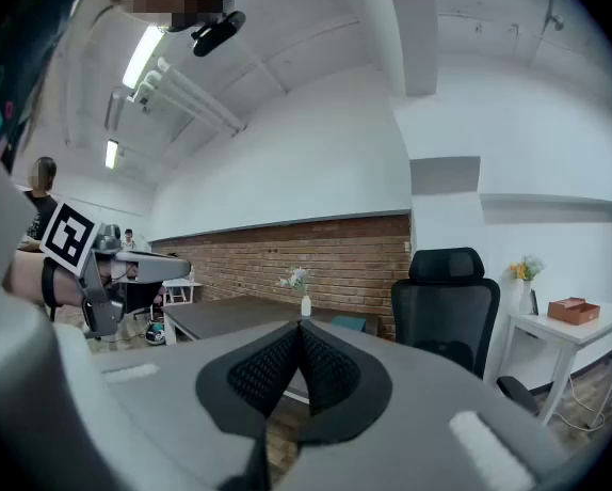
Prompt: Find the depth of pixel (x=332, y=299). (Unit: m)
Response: 1.112 metres

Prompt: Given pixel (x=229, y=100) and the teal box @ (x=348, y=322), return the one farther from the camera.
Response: pixel (x=229, y=100)

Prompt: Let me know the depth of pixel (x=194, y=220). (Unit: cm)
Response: 195.8 centimetres

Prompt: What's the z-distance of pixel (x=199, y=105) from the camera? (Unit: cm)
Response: 124.3 centimetres

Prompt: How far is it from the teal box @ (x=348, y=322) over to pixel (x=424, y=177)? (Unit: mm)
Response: 822 millimetres

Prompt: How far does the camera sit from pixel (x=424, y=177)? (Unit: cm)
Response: 70.1 centimetres

